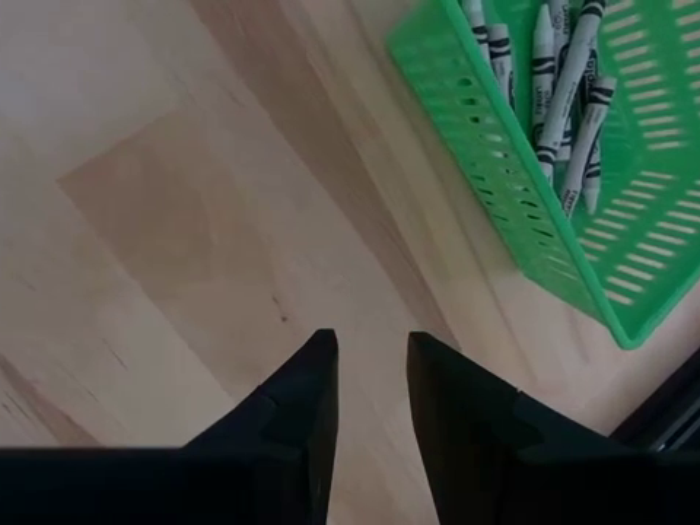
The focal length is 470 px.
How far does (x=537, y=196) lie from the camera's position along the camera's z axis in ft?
0.53

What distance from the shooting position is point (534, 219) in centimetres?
17.4

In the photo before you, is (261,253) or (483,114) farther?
(261,253)

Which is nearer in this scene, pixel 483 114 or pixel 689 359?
pixel 483 114

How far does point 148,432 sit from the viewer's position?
0.17m

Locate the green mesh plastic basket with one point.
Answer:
[547,219]

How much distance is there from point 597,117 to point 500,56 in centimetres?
5.2

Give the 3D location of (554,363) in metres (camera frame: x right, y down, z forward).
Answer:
(0.107, 0.053, 0.251)

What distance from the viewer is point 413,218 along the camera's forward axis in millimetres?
199

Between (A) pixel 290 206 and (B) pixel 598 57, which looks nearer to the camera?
(A) pixel 290 206

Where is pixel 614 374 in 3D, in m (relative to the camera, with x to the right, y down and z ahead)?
(0.150, 0.063, 0.274)

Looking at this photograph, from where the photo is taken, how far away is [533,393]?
0.817ft

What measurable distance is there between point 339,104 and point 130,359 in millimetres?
118

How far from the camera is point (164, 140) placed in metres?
0.15

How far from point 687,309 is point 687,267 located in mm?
123

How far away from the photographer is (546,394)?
0.831 ft

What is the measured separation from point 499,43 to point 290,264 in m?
0.12

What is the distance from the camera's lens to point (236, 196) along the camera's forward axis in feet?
0.55
